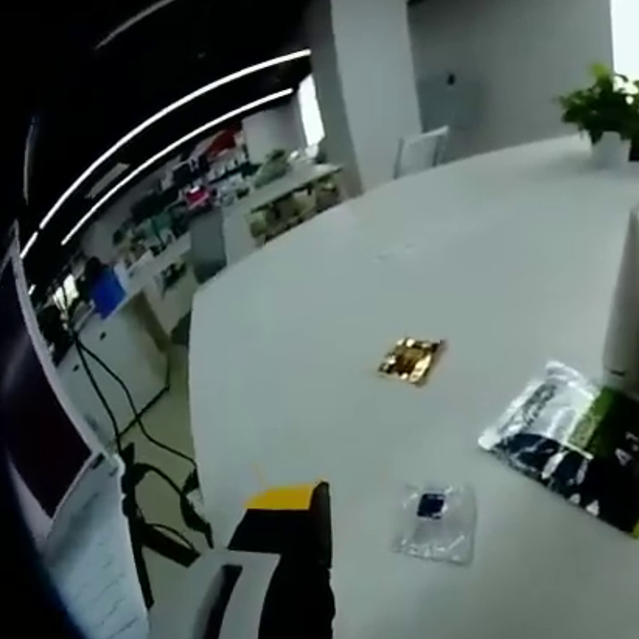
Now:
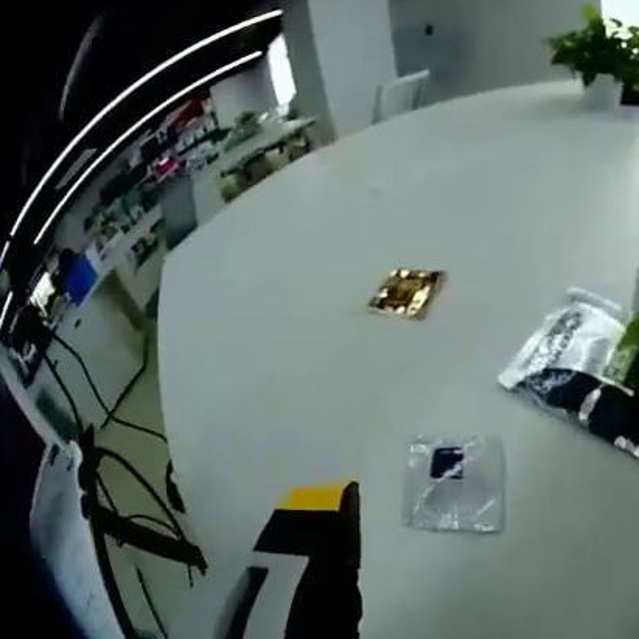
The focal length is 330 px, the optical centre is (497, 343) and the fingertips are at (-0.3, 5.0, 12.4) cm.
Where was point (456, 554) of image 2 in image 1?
[433, 579]
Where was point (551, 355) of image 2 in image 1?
[524, 422]
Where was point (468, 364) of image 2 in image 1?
[456, 427]
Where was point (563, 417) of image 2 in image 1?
[529, 476]
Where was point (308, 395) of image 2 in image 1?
[323, 442]
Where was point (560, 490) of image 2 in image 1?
[521, 535]
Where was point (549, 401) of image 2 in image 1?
[520, 462]
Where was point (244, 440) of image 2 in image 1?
[267, 473]
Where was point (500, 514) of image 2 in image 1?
[469, 548]
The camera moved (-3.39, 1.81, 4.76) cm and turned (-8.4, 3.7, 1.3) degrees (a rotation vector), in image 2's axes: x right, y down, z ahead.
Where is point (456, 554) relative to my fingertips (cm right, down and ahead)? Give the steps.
Same point in image 1: (433, 579)
Lens distortion: too large to triangulate
Depth by eye ≈ 16.6 cm
Right of the camera ≈ -2.5 cm
Down from the camera ≈ 12.5 cm
From the fingertips = (right, down, depth) - fingertips = (-2.5, 12.5, 16.6) - (-0.3, 5.0, 12.4) = (-2.2, 7.5, 4.2) cm
Between the fingers? no
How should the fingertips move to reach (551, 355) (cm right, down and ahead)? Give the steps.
Same point in image 1: (524, 422)
Lens distortion: small
Without the rotation = (524, 422) rotated by (8.4, -3.7, -1.3) degrees = (503, 372)
Parallax in x = 503 - 551 = -48 px
Pixels from centre = 503 - 497 = 6 px
Depth = (focal length * move right - pixels from centre * move ahead) / parallax = (330 * (-3.39) - 6 * 4.76) / (-48) = (-1118.7 - 28.56) / (-48) = -1147.26 / (-48) = 23.9 cm
Right of the camera = (x - centre x) * depth / focal length = (551 - 497) * 23.9 / 330 = 3.9 cm
Down from the camera = (y - centre y) * depth / focal length = (355 - 343) * 23.9 / 330 = 0.9 cm
From the fingertips = (right, down, depth) - fingertips = (3.9, 0.9, 23.9) - (-0.3, 5.0, 12.4) = (4.2, -4.1, 11.5) cm
Between the fingers? no
